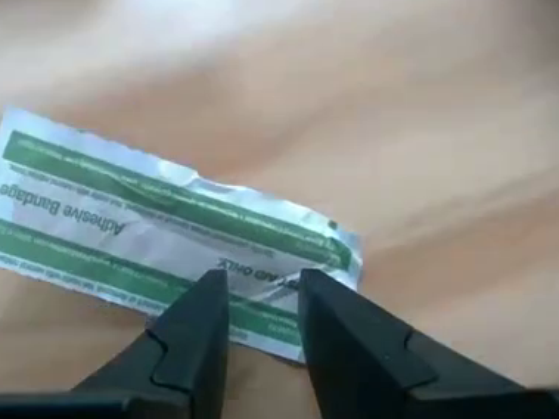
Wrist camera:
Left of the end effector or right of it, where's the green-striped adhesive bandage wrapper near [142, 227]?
Left

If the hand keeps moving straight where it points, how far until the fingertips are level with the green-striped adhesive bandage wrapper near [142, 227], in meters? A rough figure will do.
0.02 m

